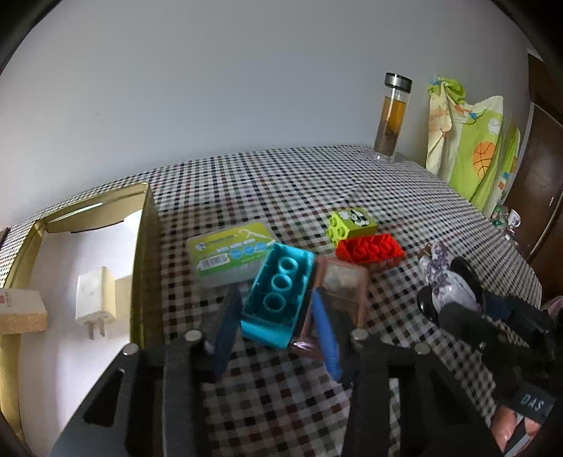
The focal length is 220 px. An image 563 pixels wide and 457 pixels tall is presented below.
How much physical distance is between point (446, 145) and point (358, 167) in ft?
1.386

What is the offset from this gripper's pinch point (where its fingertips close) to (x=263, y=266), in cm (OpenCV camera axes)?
(-0.8, -1.8, 0.6)

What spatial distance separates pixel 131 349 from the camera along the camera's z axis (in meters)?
0.062

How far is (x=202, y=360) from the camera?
0.066 m

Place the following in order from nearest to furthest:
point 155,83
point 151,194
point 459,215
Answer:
point 151,194 → point 155,83 → point 459,215

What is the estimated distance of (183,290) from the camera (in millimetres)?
167

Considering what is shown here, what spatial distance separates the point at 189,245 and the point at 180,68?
0.314 m

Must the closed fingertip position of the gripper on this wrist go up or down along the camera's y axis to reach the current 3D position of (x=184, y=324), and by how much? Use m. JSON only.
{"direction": "down", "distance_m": 0.029}

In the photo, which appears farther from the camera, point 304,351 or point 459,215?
point 459,215

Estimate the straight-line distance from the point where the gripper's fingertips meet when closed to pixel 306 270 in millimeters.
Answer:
28

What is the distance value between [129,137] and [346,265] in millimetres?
401

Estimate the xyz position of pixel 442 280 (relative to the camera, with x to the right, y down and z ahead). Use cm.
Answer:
(10.3, 2.4, 10.2)

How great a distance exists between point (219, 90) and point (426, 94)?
0.615 metres

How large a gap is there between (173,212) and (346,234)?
0.659ft

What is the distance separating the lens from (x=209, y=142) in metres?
0.362

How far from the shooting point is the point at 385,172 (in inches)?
14.97

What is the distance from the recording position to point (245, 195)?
27.8 cm

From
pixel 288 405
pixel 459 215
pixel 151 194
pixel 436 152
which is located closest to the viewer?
pixel 288 405

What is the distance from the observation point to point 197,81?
277mm

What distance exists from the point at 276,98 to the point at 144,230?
0.344 metres

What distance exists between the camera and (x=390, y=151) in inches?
16.54

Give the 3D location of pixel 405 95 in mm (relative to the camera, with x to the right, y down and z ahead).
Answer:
(284, -317, 324)

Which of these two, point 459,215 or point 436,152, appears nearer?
point 459,215

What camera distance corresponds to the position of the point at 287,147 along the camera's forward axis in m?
0.425

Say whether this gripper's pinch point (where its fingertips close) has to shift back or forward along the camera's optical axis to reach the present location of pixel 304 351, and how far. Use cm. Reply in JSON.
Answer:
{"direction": "back", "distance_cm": 1.9}

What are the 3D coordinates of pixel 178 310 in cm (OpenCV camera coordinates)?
(-7.7, 5.6, 15.3)

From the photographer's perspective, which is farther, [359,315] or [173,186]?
[173,186]
